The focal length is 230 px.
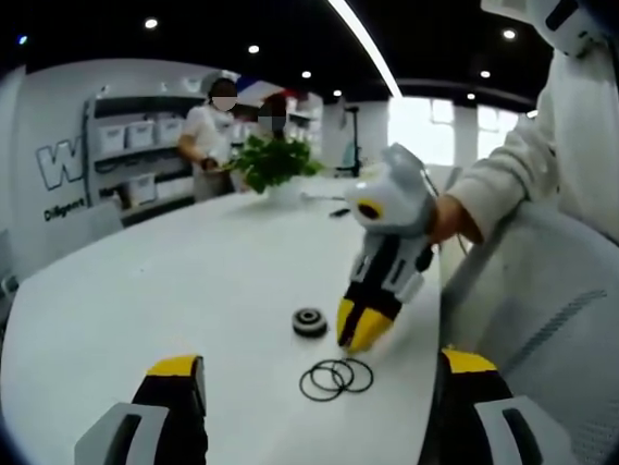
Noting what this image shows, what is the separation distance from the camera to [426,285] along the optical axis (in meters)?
0.352

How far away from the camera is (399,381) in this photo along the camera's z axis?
18.5 centimetres

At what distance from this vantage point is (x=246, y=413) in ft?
0.519

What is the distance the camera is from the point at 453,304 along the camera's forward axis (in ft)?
1.003

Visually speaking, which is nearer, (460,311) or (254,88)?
(460,311)

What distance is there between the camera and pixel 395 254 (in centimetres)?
23.4

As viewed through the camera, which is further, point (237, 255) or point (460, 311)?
point (237, 255)

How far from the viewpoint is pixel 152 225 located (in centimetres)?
81.9

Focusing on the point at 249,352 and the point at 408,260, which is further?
the point at 249,352

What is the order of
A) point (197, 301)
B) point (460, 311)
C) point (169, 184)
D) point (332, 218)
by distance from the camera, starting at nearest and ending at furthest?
point (460, 311) → point (197, 301) → point (332, 218) → point (169, 184)

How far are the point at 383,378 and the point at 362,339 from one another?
0.179ft

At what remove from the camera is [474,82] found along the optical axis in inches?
111.26

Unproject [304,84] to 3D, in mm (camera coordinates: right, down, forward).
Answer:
(-139, -3152, 4191)

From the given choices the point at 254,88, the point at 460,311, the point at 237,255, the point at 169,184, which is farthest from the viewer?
the point at 254,88

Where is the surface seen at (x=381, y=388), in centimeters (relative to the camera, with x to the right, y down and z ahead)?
(7.0, 15.1, 18.1)

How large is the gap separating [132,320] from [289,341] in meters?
0.263

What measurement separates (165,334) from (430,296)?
0.400 metres

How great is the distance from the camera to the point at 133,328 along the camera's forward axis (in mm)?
253

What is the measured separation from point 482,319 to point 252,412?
293 mm

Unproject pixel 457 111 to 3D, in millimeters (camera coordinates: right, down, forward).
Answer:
(3188, -2738, 3809)

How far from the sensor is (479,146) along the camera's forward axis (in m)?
3.775

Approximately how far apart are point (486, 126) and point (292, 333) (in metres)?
5.649
